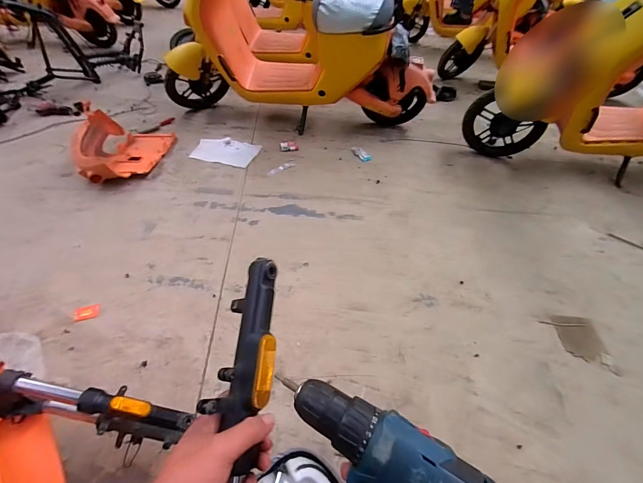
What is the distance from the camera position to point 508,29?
1815 mm

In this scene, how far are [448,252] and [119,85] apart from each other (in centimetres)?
221.0

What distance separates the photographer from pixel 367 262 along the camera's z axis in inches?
46.79

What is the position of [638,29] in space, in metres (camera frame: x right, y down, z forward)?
(0.993, -0.664, 0.988)

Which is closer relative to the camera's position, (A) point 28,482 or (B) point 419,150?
(A) point 28,482

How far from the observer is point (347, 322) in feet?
3.280

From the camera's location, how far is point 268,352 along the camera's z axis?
34.1 centimetres

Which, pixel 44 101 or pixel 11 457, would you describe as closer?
pixel 11 457

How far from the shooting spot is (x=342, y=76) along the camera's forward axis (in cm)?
153.2

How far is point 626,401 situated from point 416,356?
0.525 meters

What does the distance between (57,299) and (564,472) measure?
147.5 cm

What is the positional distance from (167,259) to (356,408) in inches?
40.18

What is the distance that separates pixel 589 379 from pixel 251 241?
1.110 m

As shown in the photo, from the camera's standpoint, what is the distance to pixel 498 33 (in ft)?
6.097

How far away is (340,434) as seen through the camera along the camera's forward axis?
0.847 feet

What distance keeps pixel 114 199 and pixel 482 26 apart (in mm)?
2179

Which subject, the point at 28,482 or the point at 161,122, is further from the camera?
the point at 161,122

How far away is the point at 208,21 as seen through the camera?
137.8cm

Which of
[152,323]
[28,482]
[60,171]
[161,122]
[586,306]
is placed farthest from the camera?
[161,122]

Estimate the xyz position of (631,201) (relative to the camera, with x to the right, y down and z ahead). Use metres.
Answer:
(1.237, -0.158, 1.257)

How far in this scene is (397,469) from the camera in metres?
0.240

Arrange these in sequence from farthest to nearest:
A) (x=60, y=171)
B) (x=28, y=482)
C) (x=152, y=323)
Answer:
(x=60, y=171) > (x=152, y=323) > (x=28, y=482)

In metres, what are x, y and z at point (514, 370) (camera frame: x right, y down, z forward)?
(0.554, 0.371, 0.908)
